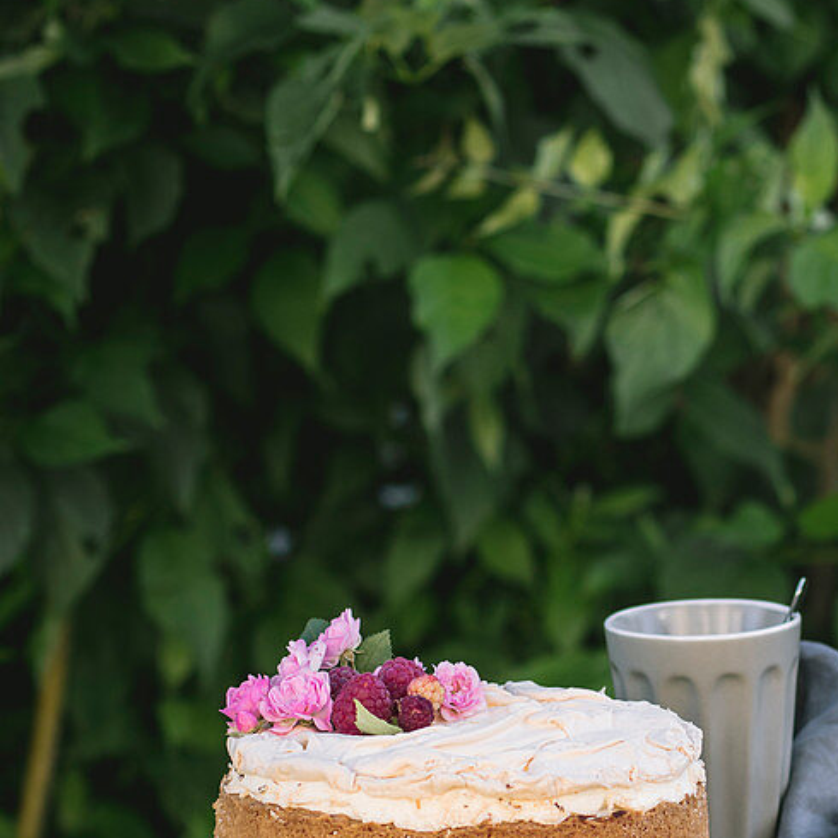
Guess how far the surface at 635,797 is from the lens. About 1.19 meters.
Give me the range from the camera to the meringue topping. About 1.16 meters.
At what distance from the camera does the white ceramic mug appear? About 1.39 meters.
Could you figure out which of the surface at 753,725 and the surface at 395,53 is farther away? The surface at 395,53.
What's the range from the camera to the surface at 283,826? About 1.18 meters.
